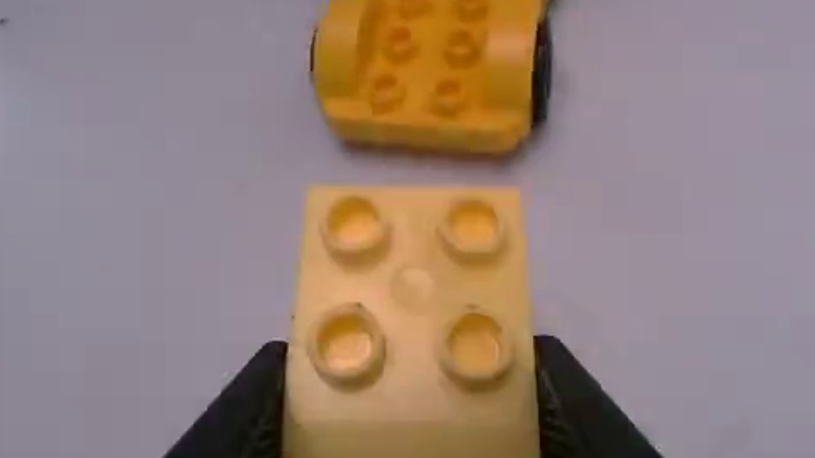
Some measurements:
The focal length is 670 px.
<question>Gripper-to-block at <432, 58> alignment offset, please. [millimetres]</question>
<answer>right 4 and up 14</answer>
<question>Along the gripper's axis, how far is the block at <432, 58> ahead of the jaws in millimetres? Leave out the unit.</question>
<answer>96</answer>
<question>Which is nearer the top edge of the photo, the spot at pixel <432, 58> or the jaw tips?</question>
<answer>the spot at pixel <432, 58></answer>
